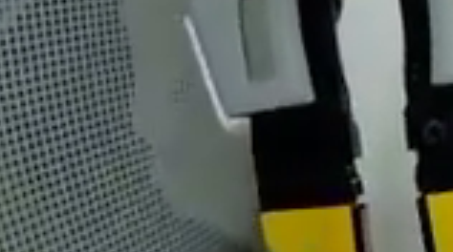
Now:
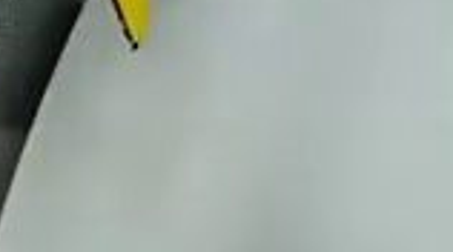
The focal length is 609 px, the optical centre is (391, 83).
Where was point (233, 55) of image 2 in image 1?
out of view
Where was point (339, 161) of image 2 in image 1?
out of view
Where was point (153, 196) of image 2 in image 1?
out of view
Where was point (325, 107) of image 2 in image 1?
out of view
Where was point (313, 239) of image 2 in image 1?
out of view
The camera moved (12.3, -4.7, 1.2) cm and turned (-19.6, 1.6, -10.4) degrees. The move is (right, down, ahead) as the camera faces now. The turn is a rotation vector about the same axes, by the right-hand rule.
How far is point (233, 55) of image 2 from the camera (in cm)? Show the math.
Match in image 1: out of view, so can't triangulate
Depth by eye: about 30.1 cm
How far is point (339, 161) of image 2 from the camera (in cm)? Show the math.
Match in image 1: out of view, so can't triangulate
Depth by eye: about 29.0 cm
